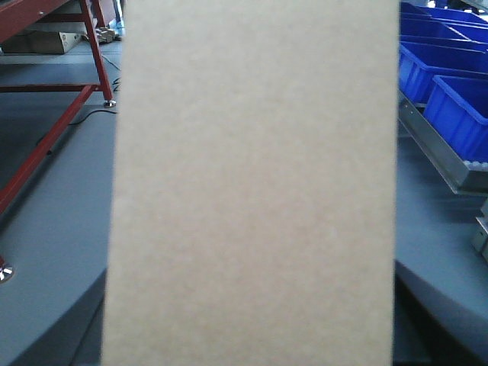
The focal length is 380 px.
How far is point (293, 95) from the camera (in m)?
0.072
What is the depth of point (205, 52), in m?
0.073
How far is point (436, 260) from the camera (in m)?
1.197
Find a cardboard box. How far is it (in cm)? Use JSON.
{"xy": [255, 183], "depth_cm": 7.1}
